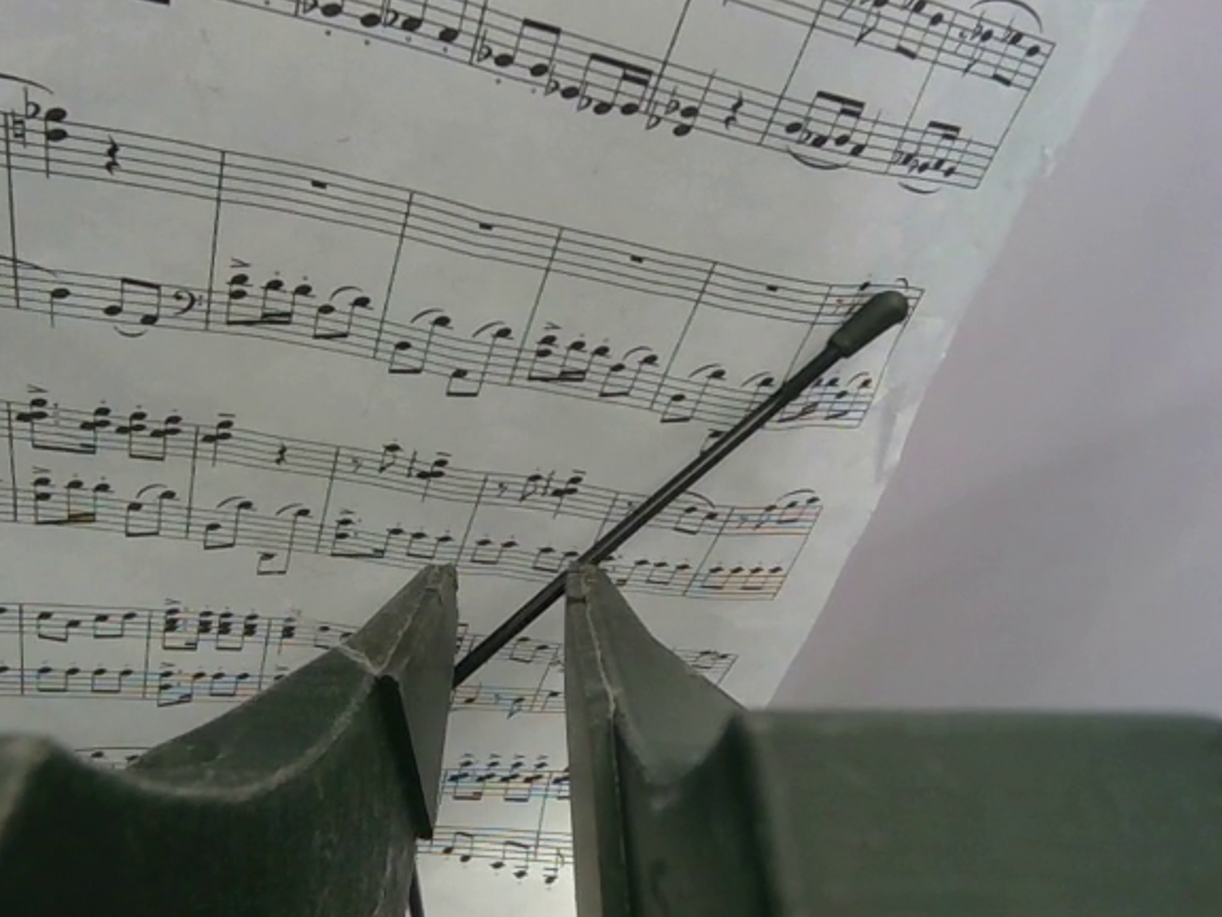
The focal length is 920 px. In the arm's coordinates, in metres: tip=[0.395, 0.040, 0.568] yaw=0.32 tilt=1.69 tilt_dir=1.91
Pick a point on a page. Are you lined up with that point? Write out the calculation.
Page: at (228, 283)
Spot straight below the gripper: (459, 816)
Offset right in the image ~ -0.046 m
Offset up in the image ~ 0.024 m
Image right, in the arm's axes = (cos(yaw), sin(yaw)) = (cos(0.32), sin(0.32)) = (0.949, 0.315)
Image up, in the arm's axes = (-sin(yaw), cos(yaw)) = (-0.315, 0.949)
Move = offset right * image right + offset up * image up = -0.046 * (0.949, 0.315) + 0.024 * (-0.315, 0.949) = (-0.051, 0.008) m
Goal = tip + move = (0.395, 0.040) + (-0.051, 0.008) = (0.344, 0.048) m
Distance to move = sqrt((-0.051)**2 + 0.008**2) = 0.052 m
Lined up (within 0.02 m)? 0.052 >= 0.02, so no
